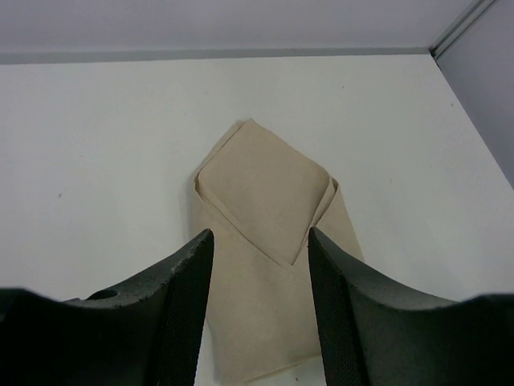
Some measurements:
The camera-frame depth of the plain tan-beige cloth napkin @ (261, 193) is 17.9 inches.
